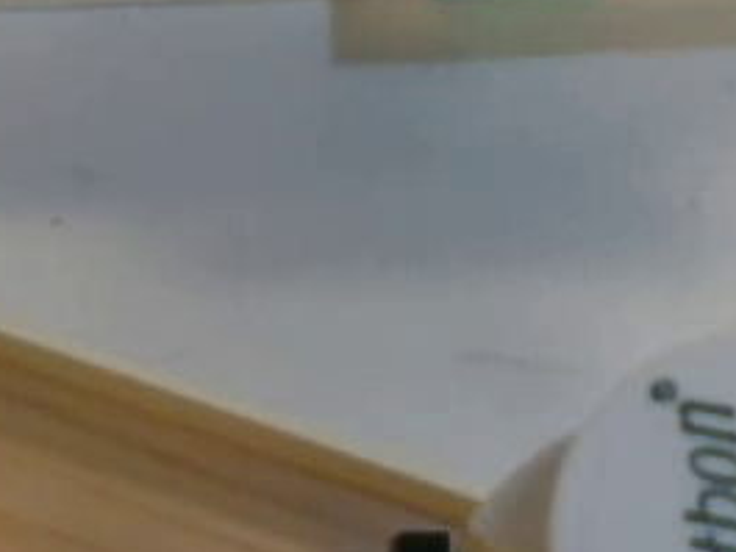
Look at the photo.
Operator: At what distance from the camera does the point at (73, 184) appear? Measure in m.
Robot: Depth: 0.346 meters.
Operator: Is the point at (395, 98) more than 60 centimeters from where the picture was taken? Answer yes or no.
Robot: no
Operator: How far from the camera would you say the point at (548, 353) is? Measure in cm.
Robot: Its depth is about 33.1 centimeters.
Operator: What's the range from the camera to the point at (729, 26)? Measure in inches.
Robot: 13.8 inches or so.
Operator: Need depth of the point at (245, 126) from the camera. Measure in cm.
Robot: The camera is 34.8 centimeters from the point at (245, 126).
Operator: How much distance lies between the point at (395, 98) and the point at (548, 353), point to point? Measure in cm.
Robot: About 6.3 centimeters apart.
